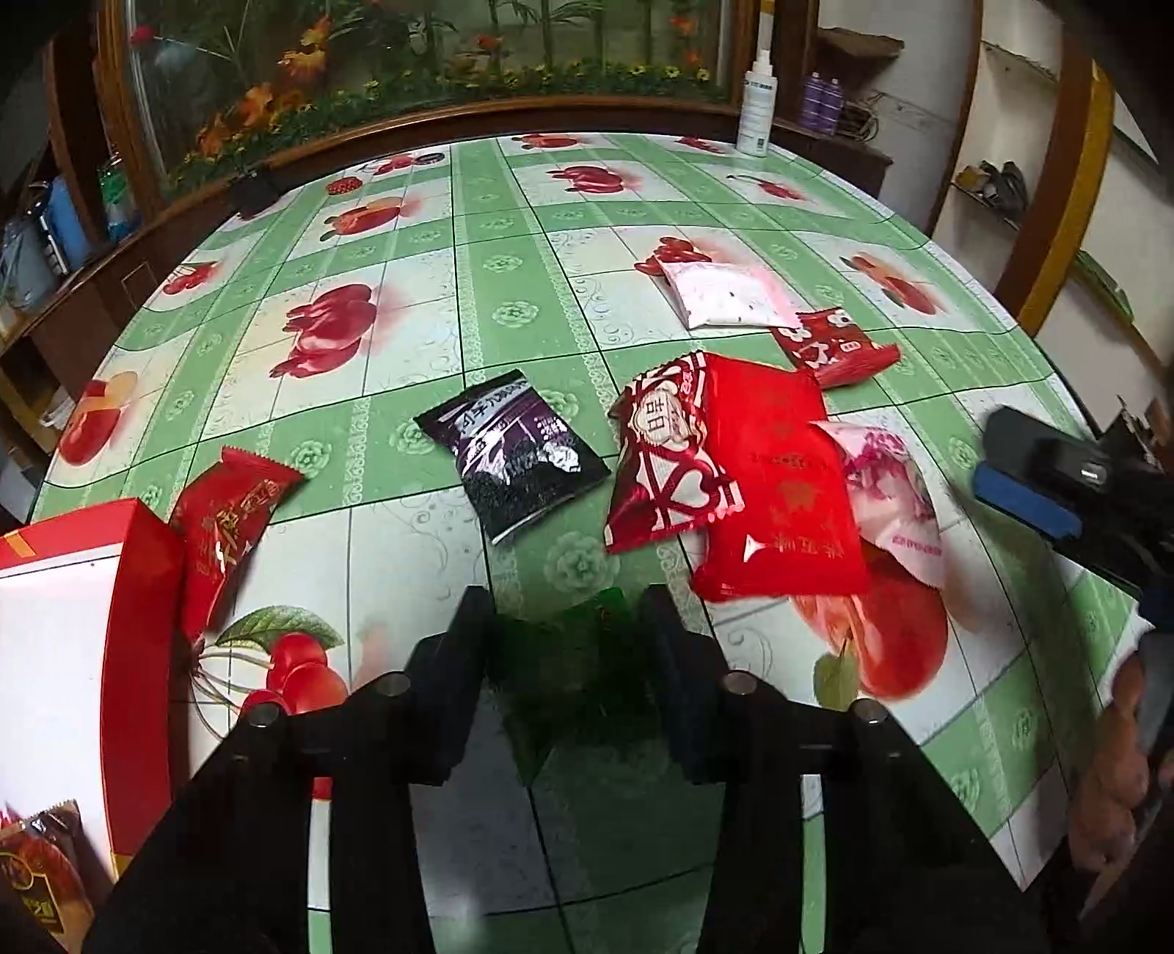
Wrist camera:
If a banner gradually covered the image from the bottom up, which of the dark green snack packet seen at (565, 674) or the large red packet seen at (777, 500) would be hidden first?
The dark green snack packet
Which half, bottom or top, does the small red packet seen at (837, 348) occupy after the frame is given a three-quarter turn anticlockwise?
Bottom
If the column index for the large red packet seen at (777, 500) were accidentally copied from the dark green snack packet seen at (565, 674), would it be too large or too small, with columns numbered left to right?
Too small
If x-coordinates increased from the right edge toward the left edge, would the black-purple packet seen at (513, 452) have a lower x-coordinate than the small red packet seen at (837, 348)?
No
